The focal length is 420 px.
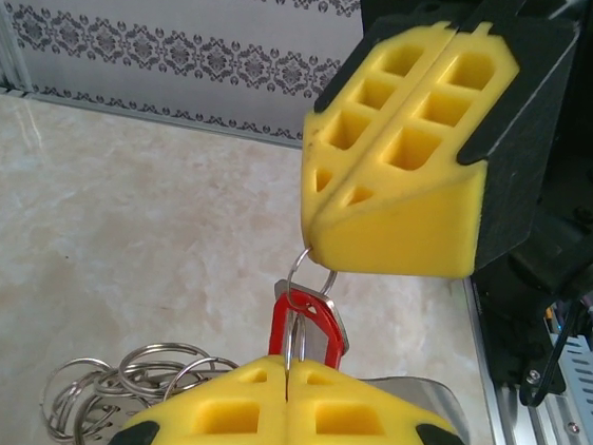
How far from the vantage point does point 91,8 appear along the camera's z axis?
2.018 ft

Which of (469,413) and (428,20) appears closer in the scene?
(428,20)

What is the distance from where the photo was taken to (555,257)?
36.5cm

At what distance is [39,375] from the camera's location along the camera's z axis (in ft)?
1.141

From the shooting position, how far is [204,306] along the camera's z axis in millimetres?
420

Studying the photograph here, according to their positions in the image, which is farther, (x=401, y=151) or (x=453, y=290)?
(x=453, y=290)

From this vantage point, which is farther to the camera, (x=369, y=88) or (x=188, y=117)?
(x=188, y=117)

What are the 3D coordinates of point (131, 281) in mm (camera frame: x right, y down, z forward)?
(-173, 61, 428)

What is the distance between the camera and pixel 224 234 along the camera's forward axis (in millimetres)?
491

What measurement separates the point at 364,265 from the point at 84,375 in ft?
1.092

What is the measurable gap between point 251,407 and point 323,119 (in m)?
0.072

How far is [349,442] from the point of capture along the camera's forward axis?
0.060 m

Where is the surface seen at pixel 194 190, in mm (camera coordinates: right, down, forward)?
(-133, -42, 539)

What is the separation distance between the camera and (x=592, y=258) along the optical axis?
1.183ft

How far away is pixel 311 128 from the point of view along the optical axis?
11.1cm

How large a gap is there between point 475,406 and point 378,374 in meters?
0.093

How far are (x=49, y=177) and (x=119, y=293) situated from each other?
213mm
